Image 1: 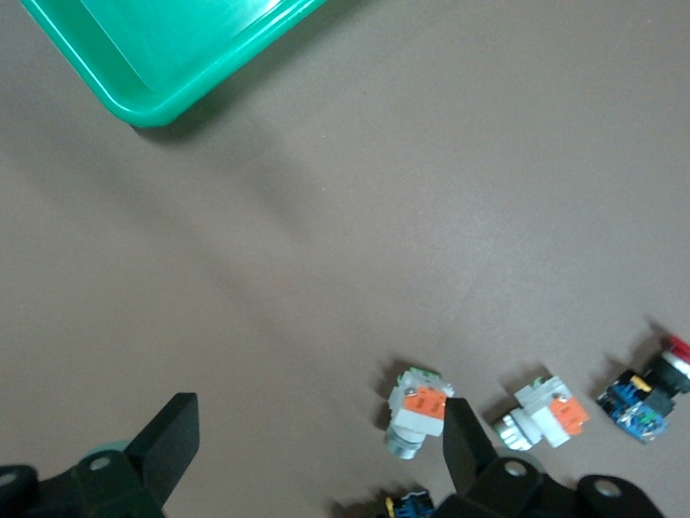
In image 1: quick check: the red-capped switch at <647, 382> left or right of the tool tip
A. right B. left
A
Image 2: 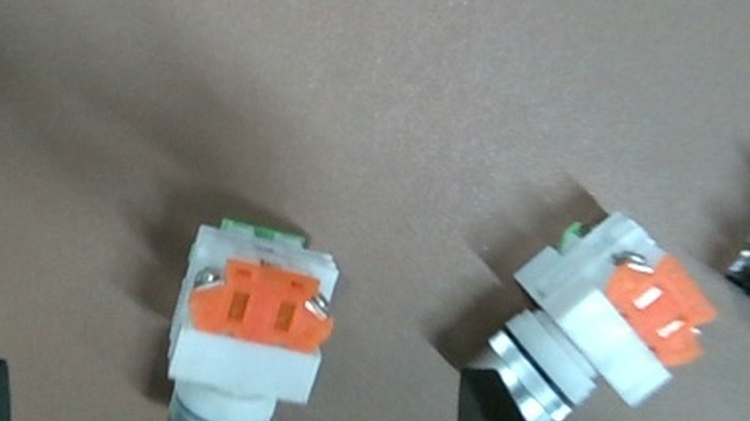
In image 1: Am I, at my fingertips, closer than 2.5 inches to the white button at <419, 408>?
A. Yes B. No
B
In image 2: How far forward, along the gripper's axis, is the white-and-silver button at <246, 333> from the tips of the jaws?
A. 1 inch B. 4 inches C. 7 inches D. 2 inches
A
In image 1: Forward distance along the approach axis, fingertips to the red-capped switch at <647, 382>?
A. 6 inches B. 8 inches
A
